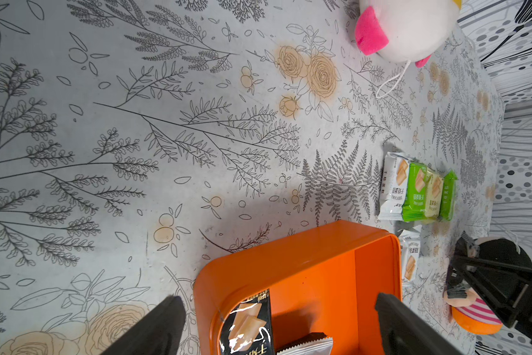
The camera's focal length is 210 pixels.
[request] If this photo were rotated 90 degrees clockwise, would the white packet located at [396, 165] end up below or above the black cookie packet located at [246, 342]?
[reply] below
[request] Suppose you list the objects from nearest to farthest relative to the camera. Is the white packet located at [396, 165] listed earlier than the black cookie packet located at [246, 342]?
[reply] no
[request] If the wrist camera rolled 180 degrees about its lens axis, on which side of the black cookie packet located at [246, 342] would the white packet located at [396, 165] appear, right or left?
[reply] left
